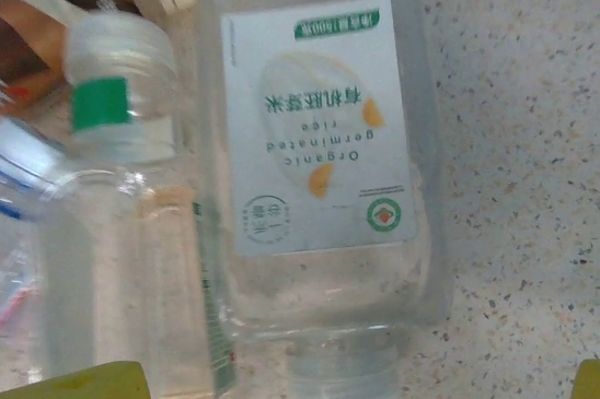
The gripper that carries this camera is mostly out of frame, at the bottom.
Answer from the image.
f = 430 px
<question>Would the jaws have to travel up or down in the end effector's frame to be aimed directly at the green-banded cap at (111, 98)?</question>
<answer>Up.</answer>
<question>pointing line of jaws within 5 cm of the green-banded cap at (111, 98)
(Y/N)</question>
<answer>N.</answer>
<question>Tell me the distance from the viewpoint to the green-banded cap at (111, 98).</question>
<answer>15.5 cm.</answer>
